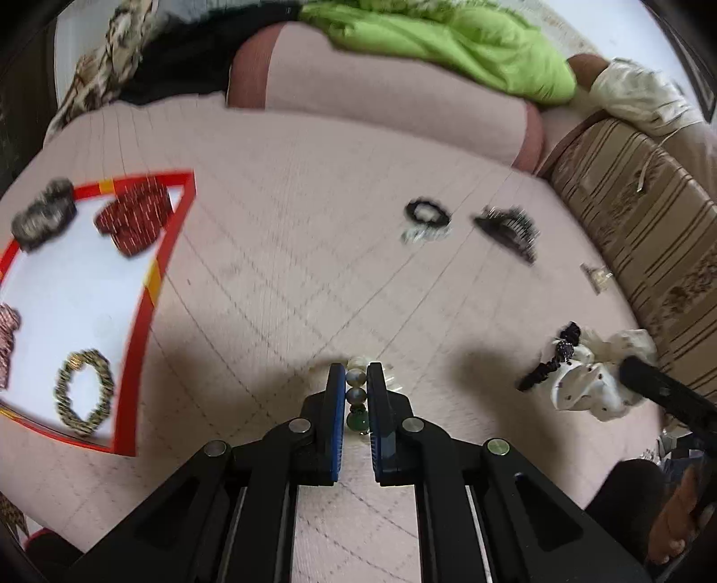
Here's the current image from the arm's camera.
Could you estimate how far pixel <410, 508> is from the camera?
5.4 in
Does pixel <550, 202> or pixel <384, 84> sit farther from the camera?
pixel <550, 202>
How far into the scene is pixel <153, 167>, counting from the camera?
10.4 in
